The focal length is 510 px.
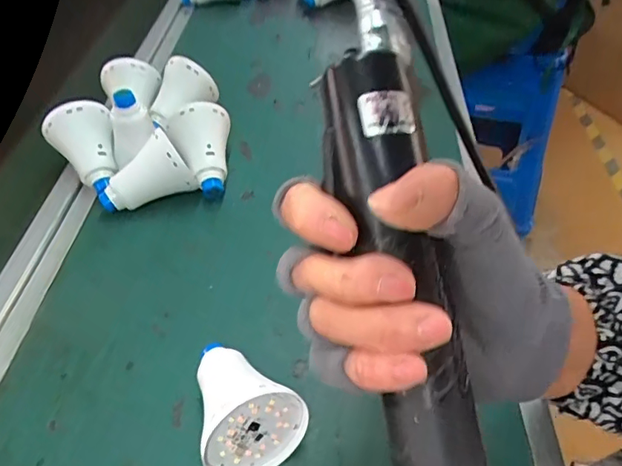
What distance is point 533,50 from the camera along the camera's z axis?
120.3 cm

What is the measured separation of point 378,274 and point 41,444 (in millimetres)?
278

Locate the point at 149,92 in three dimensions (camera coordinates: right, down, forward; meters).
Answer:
(-0.175, -0.153, 0.554)

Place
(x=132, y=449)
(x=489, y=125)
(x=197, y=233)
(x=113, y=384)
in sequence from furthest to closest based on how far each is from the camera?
(x=489, y=125)
(x=197, y=233)
(x=113, y=384)
(x=132, y=449)

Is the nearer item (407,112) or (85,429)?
(407,112)

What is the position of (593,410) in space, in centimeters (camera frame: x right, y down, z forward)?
(14.3, 9.0, 25.8)

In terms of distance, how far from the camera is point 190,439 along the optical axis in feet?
1.085

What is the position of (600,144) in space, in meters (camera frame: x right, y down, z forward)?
(1.208, -0.370, 2.128)

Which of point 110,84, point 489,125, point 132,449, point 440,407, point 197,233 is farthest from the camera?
point 489,125

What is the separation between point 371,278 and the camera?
0.176 m

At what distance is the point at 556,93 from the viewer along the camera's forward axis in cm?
123.1

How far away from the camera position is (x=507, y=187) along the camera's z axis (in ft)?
4.479

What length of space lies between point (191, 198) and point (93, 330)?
0.508 ft

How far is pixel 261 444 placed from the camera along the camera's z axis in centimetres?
31.1

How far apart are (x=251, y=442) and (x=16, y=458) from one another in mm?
153

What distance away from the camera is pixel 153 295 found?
0.414 meters

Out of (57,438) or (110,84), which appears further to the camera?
(110,84)

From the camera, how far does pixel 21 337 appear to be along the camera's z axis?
0.389 m

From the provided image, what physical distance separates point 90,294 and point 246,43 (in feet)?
1.566

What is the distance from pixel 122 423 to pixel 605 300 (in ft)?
0.986

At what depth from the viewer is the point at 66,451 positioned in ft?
1.068

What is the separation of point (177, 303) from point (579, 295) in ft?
0.935

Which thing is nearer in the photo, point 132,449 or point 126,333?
point 132,449
